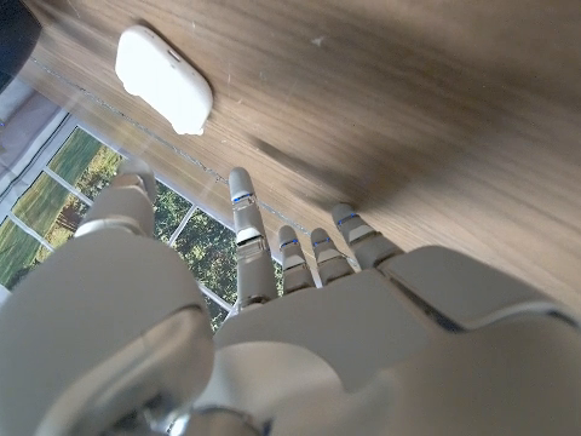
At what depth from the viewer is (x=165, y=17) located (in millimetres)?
135

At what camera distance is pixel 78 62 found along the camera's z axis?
277 mm

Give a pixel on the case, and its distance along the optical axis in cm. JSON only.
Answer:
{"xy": [164, 79], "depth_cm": 15.1}

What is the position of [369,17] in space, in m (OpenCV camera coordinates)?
(0.023, -0.055, 0.085)

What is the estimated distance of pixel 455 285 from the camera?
2.65 inches

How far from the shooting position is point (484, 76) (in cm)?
8.3

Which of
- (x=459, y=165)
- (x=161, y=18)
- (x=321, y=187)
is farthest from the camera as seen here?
(x=321, y=187)

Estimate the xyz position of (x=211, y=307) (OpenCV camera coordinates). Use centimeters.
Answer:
(-17.0, 17.4, 55.3)

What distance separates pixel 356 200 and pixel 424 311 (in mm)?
124

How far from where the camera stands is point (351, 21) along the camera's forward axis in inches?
3.49

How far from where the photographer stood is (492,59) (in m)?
0.08

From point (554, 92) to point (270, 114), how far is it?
0.376ft

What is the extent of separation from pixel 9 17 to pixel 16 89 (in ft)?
2.42

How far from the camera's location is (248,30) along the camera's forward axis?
11.4 centimetres

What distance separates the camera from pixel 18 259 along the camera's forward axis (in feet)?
1.88

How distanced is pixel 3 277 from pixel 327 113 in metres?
0.83

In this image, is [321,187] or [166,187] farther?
[166,187]

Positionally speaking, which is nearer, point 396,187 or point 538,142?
point 538,142
